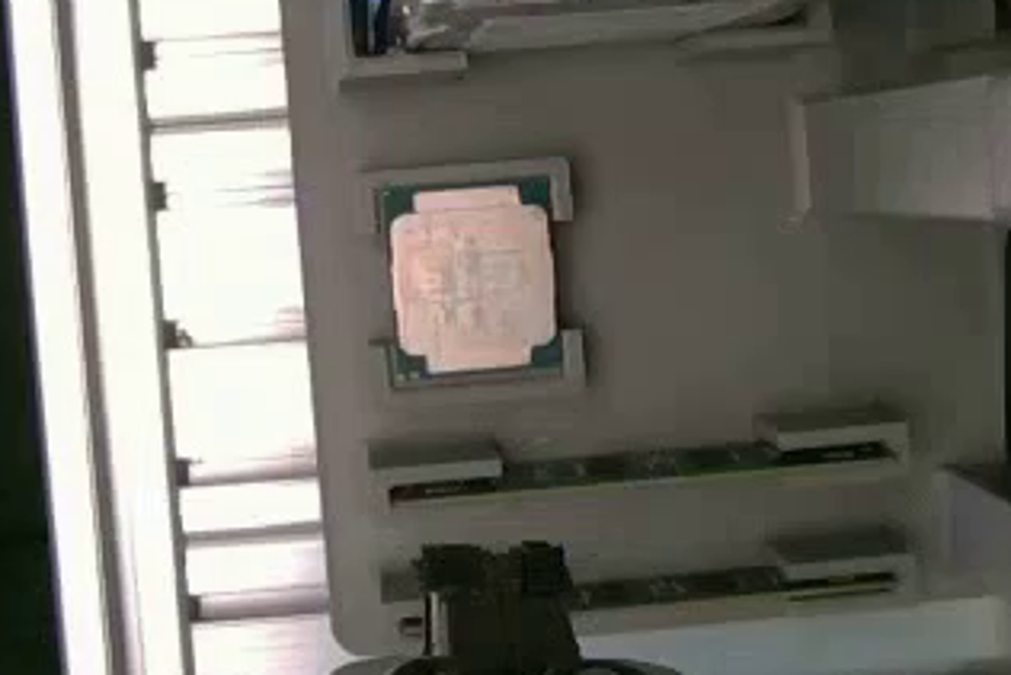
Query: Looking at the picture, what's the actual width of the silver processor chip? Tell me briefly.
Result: Side to side, the width of the silver processor chip is about 4.0 cm.
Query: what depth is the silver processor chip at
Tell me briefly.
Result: The distance from the camera to the silver processor chip is 32.3 cm.
